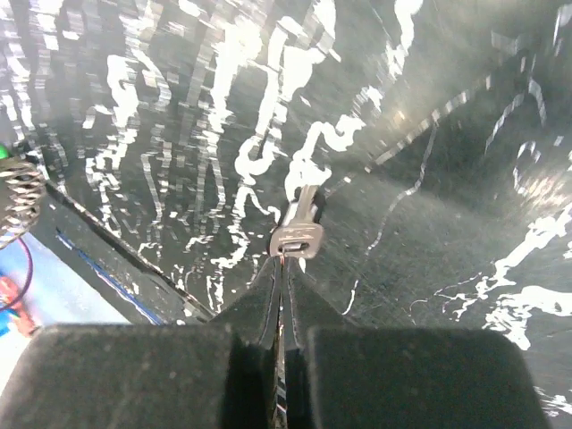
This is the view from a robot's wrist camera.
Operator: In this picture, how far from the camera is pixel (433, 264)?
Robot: 19.7 cm
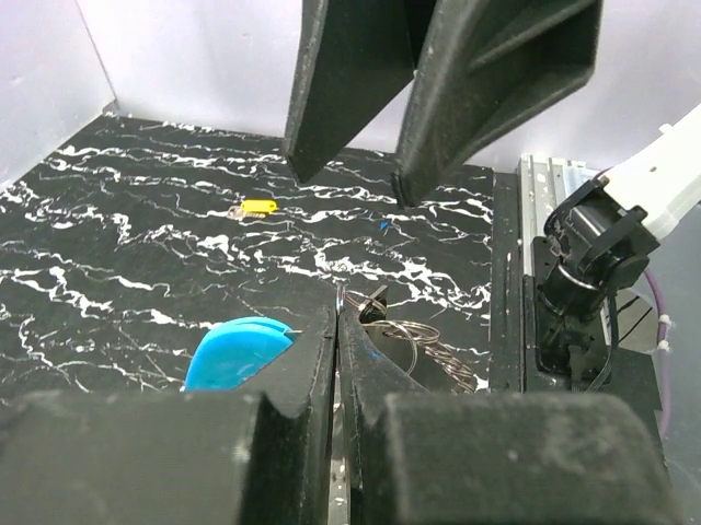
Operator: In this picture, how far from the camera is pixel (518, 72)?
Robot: 13.1 cm
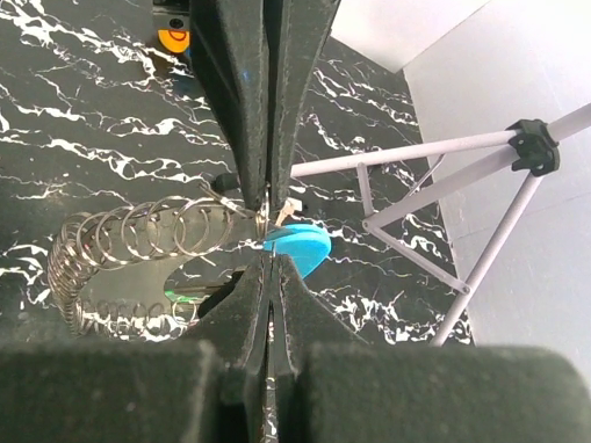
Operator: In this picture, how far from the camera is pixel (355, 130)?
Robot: 74.1 cm
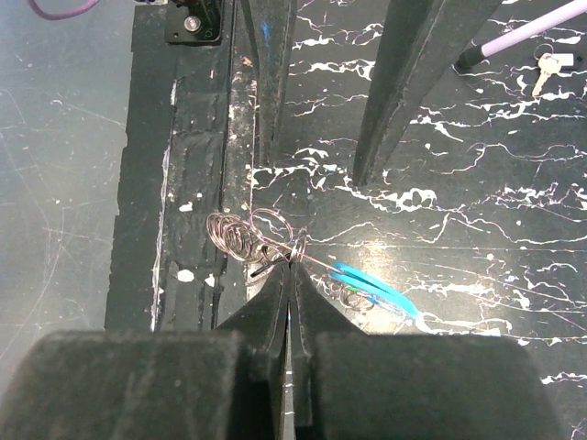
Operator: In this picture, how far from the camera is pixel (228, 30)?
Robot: 44.2 cm
